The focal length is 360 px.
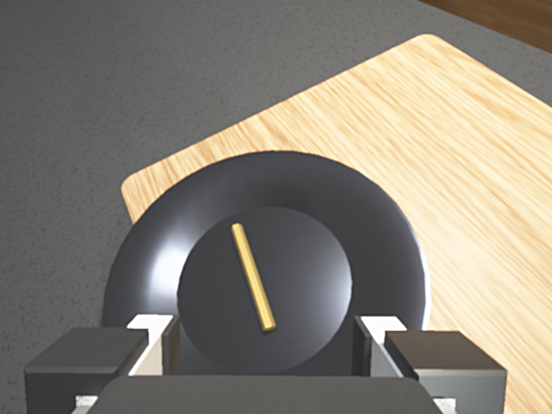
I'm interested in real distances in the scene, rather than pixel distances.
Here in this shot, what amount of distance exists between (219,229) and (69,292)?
123 mm

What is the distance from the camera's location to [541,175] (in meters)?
0.271

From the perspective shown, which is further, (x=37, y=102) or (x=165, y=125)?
(x=37, y=102)

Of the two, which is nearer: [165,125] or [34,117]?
[165,125]

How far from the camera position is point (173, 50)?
1.438 ft

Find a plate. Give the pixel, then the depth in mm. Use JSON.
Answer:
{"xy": [299, 257], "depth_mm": 257}

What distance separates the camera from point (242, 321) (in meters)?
0.237

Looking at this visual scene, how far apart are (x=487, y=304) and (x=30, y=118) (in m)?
0.469

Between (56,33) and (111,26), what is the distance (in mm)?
83

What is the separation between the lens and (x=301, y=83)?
369 mm

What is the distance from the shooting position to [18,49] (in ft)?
1.631

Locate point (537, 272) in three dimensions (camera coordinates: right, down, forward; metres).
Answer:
(0.165, 0.042, 0.232)

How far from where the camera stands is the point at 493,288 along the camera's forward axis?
231mm

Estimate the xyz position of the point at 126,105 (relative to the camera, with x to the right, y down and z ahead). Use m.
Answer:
(-0.161, -0.109, 0.392)

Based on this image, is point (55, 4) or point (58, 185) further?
point (55, 4)

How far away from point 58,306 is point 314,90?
289 millimetres

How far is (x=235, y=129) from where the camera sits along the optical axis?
34.6cm

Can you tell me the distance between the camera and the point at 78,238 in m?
0.301
